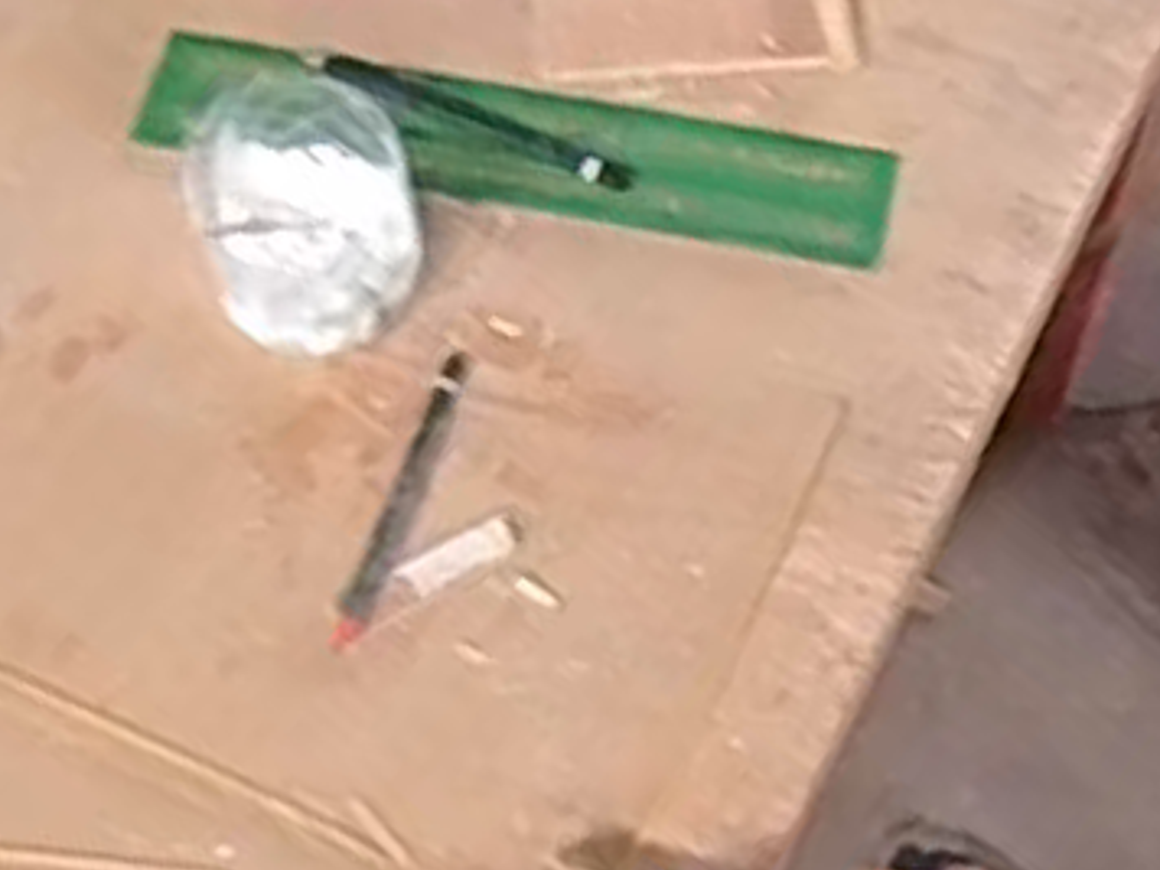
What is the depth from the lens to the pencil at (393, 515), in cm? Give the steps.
Opposite edges: (467, 357), (342, 645)
Physical size across the view: about 9.6 cm
Size in the image = sqrt((467 - 342)^2 + (645 - 357)^2) = 314 px
Focal length: about 2050 px
Depth = focal length * physical size / size in the image = 2050 * 9.6 / 314 = 62.7 cm
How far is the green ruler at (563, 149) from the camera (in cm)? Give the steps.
Opposite edges: (147, 83), (894, 211)
Physical size across the view: about 25.5 cm
Size in the image = sqrt((894 - 147)^2 + (211 - 83)^2) = 758 px
Depth = focal length * physical size / size in the image = 2050 * 25.5 / 758 = 69.0 cm
